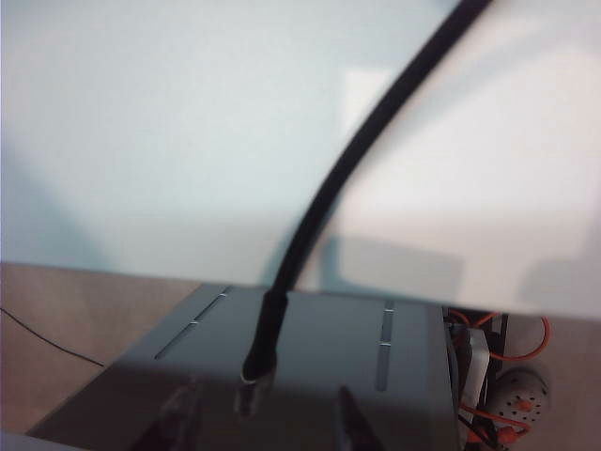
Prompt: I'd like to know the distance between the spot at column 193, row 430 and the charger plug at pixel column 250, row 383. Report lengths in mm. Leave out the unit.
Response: 18

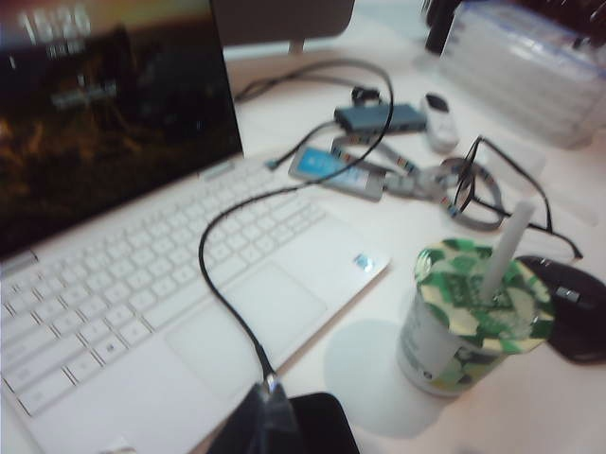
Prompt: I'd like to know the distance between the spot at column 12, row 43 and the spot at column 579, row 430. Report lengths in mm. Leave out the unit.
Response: 501

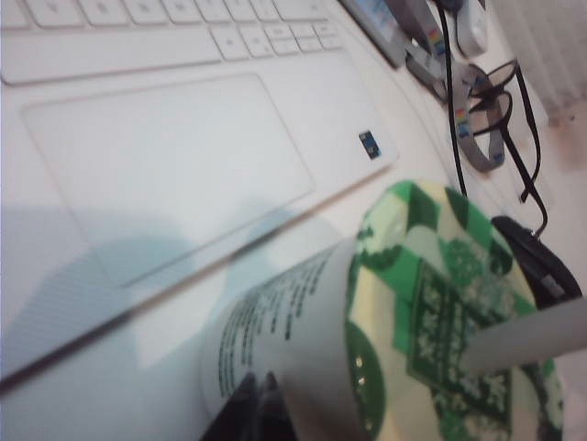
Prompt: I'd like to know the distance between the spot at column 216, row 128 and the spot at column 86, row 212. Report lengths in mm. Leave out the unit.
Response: 69

